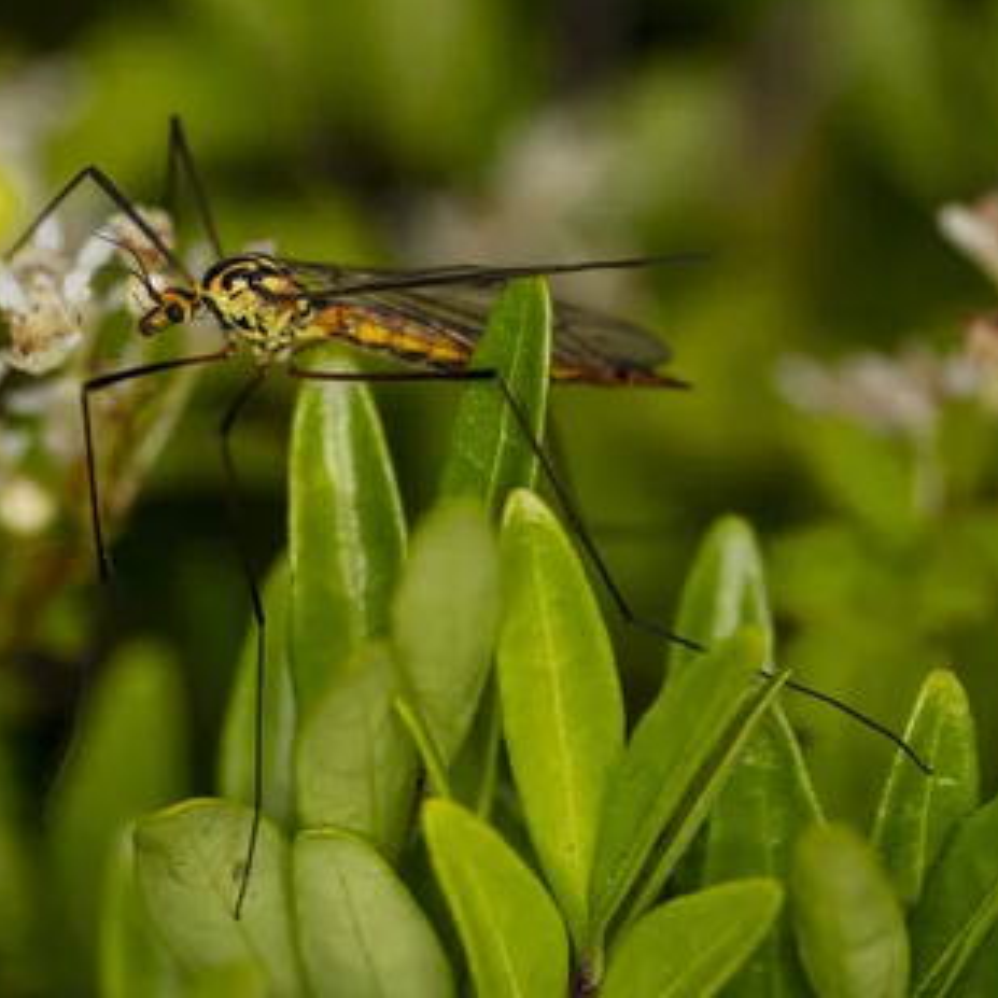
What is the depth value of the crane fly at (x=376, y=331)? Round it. It's roughly 14 cm from the lens.
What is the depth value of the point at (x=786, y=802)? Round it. It's roughly 11 cm from the lens.
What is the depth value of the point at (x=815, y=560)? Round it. It's roughly 13 cm from the lens.
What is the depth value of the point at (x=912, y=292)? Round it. It's roughly 18 cm from the lens.
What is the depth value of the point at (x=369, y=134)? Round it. It's roughly 17 cm from the lens.
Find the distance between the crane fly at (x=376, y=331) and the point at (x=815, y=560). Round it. I get 2 cm.
